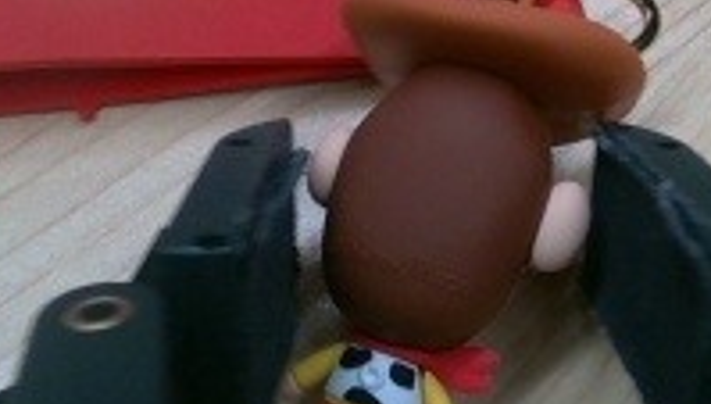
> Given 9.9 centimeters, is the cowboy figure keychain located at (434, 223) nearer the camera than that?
yes
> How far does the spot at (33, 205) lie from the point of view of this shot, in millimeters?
around 119 millimeters
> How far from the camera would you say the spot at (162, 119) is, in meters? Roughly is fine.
around 0.13 meters
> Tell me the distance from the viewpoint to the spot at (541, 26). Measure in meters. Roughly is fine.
around 0.08 meters
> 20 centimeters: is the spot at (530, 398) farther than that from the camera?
no
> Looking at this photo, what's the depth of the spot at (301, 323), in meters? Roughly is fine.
around 0.10 meters
